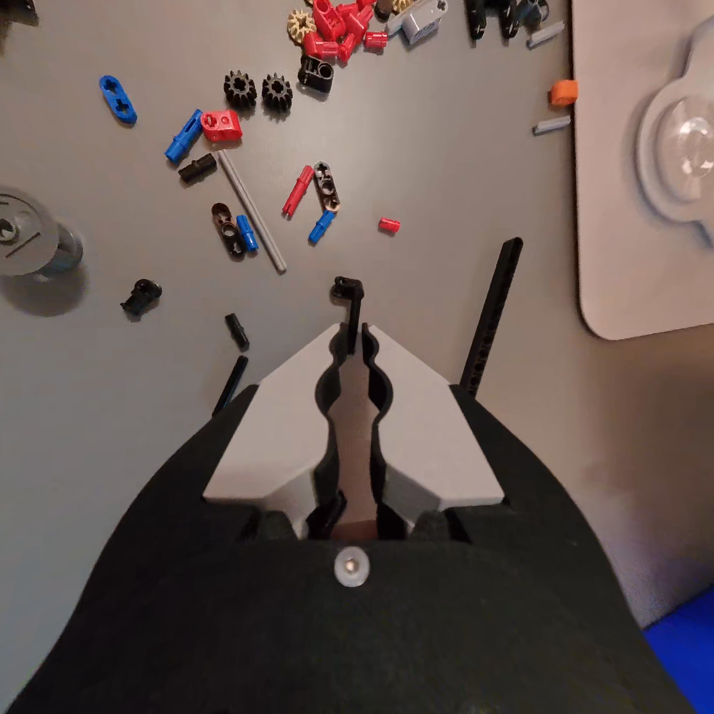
Say the depth of the grey hub at (23, 232). Reply in plain English. The camera is 10.2 cm from the grey hub at (23, 232).
Say the depth of the small black connector at (348, 289). Reply in plain English. The camera is 14.9 cm from the small black connector at (348, 289).
Say the depth of the long black beam at (491, 314). Reply in plain English. The camera is 16.9 cm from the long black beam at (491, 314).
Say the depth of point (159, 283). Reply in plain English. The camera is 13.3 cm from point (159, 283).
Say the depth of point (463, 111). Reply in plain English. The camera is 16.3 cm from point (463, 111).
Say the depth of point (430, 434). Reply in plain English. The camera is 7.8 cm from point (430, 434).
